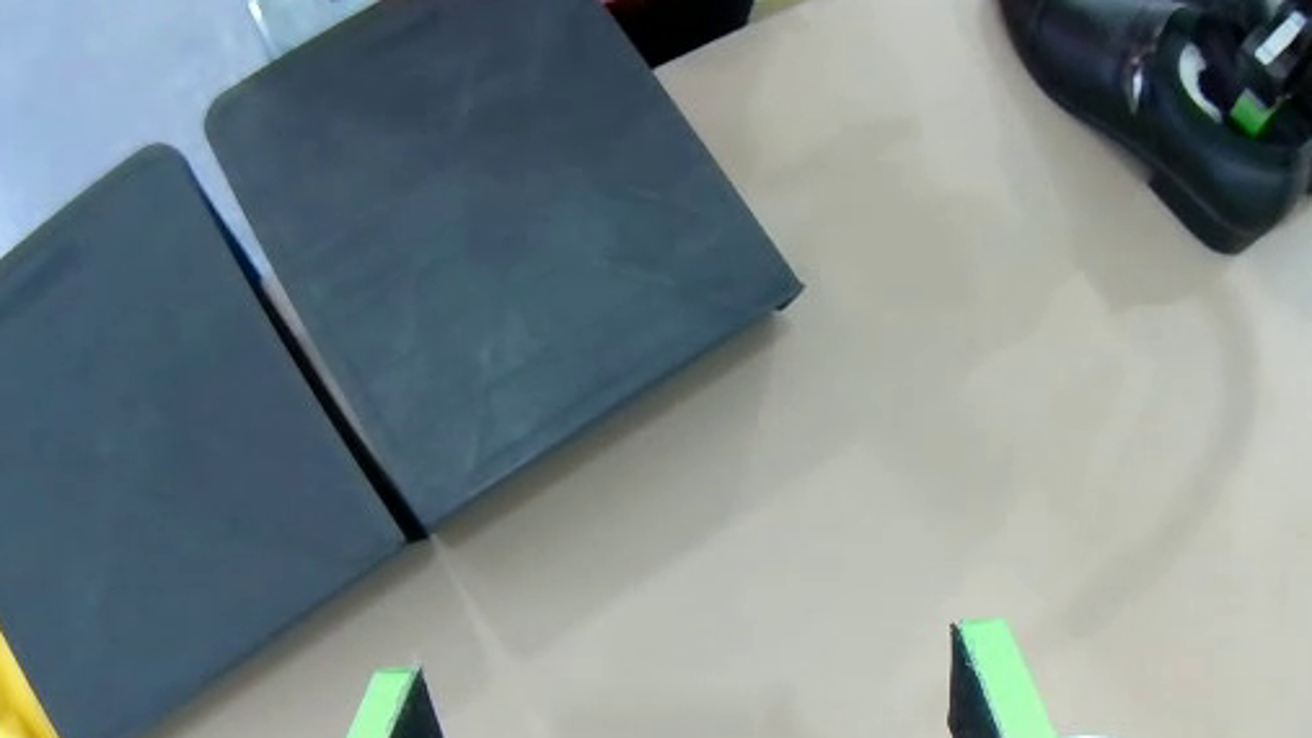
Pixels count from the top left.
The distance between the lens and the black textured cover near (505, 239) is 44.3 centimeters.
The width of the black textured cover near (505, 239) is 21.1 centimeters.
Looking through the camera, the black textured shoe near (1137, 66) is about 49.4 centimeters away.
